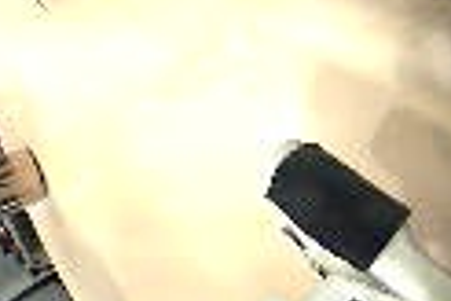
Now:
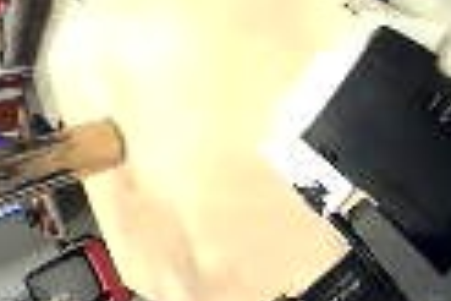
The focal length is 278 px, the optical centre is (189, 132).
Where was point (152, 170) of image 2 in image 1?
[70, 209]
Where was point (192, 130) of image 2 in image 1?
[90, 166]
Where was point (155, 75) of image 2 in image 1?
[51, 99]
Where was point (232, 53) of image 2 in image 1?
[108, 66]
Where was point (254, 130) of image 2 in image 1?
[147, 169]
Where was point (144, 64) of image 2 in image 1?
[41, 87]
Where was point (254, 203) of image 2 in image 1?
[166, 261]
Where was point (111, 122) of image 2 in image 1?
[30, 151]
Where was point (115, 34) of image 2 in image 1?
[18, 54]
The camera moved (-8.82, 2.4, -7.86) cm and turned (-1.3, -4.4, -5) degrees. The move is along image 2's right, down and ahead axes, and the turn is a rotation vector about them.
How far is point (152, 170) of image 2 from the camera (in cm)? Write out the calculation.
Match in image 1: (70, 209)
Lens distortion: too large to triangulate
Depth ≈ 47.6 cm
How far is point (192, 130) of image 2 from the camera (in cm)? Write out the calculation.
Match in image 1: (90, 166)
Lens distortion: small
Without the rotation = (90, 166) rotated by (1.3, 4.4, 5) degrees = (111, 151)
Parallax in x = 111 - 192 = -81 px
Pixels from centre = 111 - 189 = -78 px
Depth = (focal length · move right - pixels from centre · move ahead) / parallax = (278 · (-8.82) - (-78) · (-7.86)) / (-81) = (-2451.96 - 613.08) / (-81) = -3065.04 / (-81) = 37.8 cm
